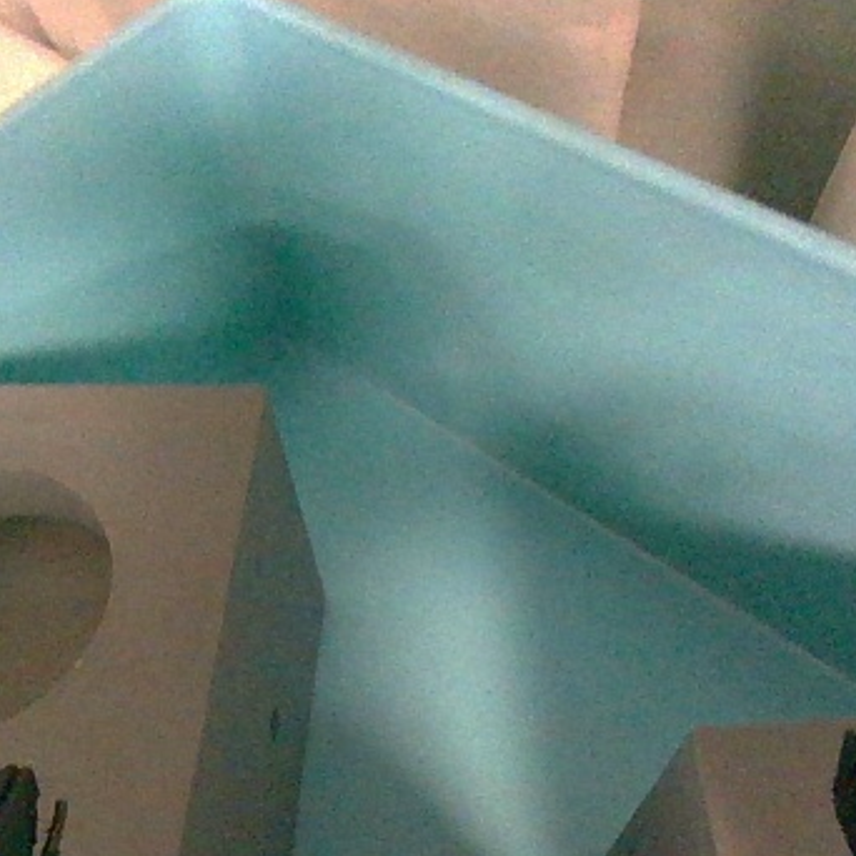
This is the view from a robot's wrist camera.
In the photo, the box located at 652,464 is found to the right of the gripper.
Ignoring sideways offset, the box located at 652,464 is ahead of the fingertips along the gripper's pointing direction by 13.4 centimetres.
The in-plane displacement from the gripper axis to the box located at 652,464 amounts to 6.9 centimetres to the right and 2.8 centimetres down.
